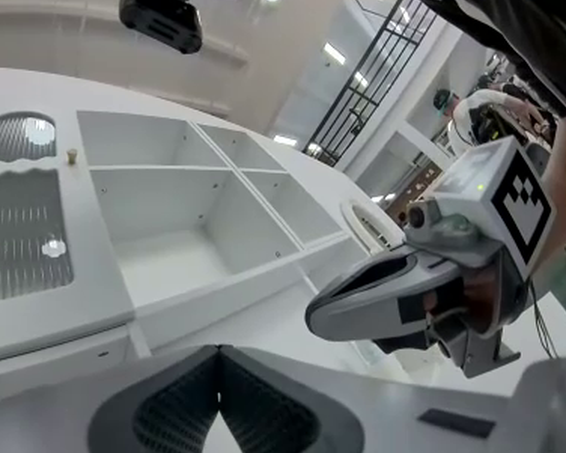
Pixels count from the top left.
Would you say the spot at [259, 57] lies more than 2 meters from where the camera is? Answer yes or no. Yes
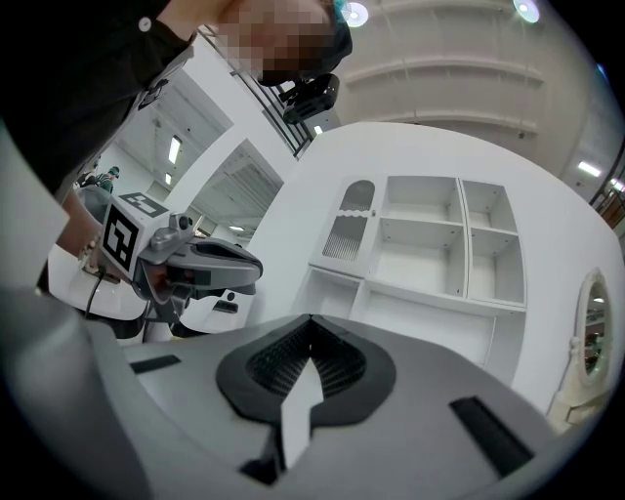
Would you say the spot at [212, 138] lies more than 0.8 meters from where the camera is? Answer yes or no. Yes
